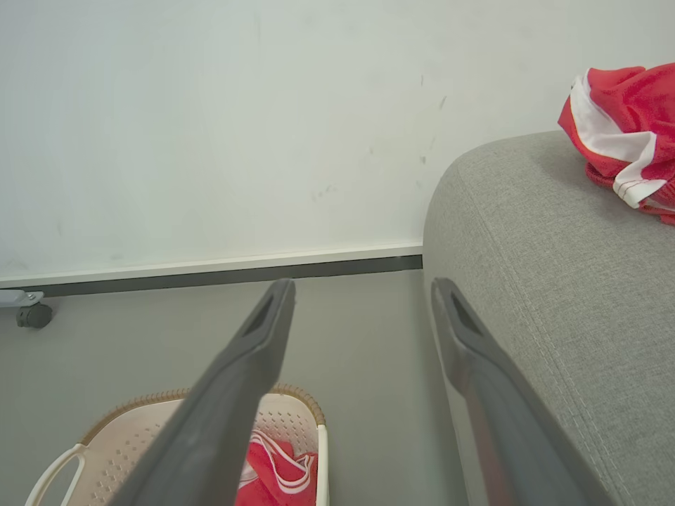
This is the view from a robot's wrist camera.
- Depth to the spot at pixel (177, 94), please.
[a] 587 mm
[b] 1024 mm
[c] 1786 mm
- a
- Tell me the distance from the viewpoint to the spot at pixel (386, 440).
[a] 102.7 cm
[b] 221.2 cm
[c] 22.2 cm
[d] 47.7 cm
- d
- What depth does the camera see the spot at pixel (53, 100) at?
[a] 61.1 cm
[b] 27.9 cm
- a
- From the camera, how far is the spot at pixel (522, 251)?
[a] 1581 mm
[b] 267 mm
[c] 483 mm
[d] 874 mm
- b
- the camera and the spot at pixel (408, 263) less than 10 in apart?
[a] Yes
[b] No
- b
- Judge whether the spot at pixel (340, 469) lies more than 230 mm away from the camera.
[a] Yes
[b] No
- a
